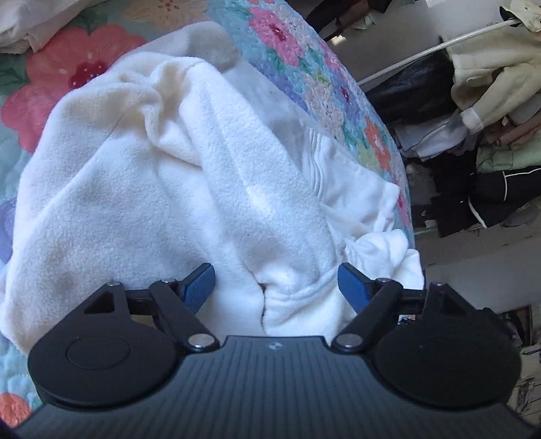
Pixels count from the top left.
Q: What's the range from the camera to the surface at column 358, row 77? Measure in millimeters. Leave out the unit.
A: 1114
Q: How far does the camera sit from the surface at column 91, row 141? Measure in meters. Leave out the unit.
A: 0.108
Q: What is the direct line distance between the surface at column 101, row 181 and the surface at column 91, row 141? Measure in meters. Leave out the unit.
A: 0.024
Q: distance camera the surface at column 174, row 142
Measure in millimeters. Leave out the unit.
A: 139
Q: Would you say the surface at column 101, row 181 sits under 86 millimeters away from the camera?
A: no
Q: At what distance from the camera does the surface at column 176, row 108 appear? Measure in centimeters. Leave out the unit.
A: 14.5
